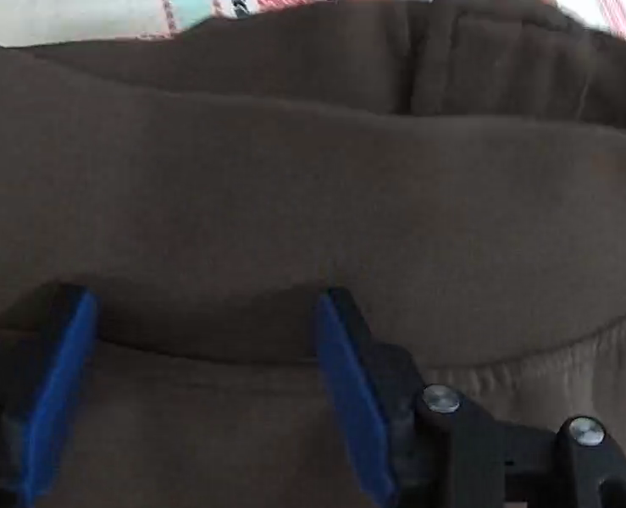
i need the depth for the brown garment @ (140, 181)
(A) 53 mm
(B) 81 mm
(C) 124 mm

C

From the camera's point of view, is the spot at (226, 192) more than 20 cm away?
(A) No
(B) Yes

A

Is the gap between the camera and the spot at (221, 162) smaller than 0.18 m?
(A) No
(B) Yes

B

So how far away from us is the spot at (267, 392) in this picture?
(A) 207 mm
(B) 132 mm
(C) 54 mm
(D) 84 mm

B

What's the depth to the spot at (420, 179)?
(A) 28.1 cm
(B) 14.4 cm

B

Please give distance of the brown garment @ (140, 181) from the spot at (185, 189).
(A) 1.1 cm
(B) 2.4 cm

A

